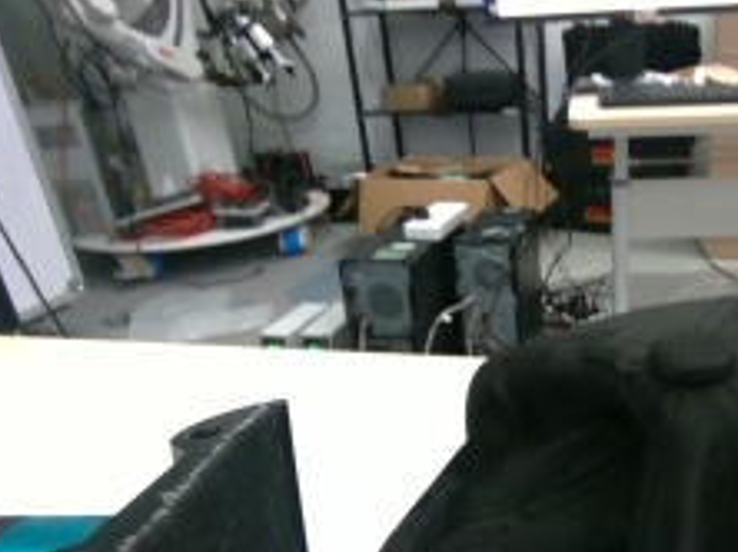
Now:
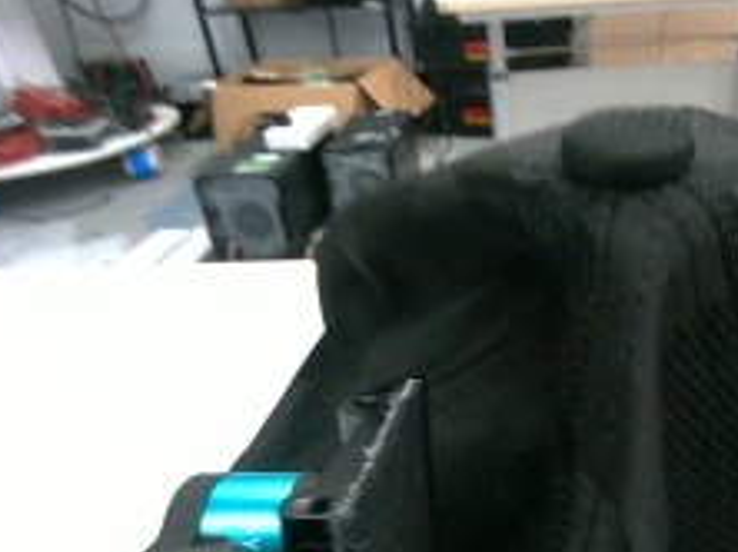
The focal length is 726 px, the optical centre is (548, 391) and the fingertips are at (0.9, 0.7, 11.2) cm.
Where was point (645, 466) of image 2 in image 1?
out of view
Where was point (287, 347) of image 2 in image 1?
[413, 426]
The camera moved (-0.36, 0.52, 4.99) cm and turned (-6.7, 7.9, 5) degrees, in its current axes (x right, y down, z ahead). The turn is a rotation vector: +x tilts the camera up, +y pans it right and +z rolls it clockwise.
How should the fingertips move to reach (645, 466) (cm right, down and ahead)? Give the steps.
Same point in image 1: out of view, so can't triangulate
Estimated depth: about 8.8 cm
Right of the camera = (x - centre x) * depth / focal length = (645 - 548) * 8.8 / 726 = 1.2 cm
Down from the camera = (y - centre y) * depth / focal length = (466 - 391) * 8.8 / 726 = 0.9 cm
Offset = (right, down, depth) - fingertips = (1.2, 0.9, 8.8) - (0.9, 0.7, 11.2) = (0.3, 0.2, -2.4) cm
Between the fingers? yes
